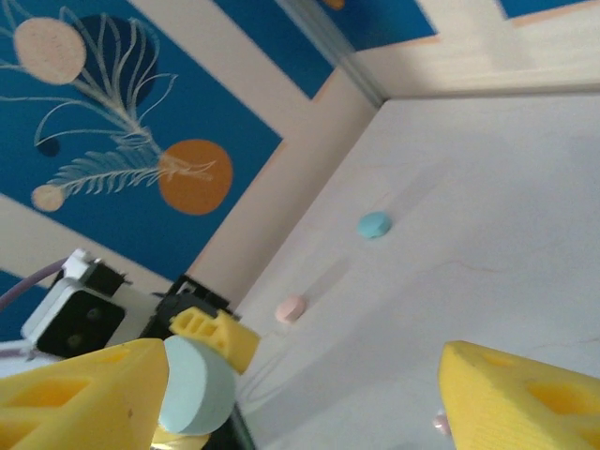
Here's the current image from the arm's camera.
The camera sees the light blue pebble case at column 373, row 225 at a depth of 635 mm.
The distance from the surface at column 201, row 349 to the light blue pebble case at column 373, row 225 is 480 mm.
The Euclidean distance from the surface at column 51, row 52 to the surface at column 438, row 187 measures 698 mm.
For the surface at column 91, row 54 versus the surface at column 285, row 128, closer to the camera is the surface at column 91, row 54.
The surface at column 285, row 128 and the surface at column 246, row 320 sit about 438 mm from each other.
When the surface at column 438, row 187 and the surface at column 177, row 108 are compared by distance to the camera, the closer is the surface at column 438, row 187.
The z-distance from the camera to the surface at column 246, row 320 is 796 mm.
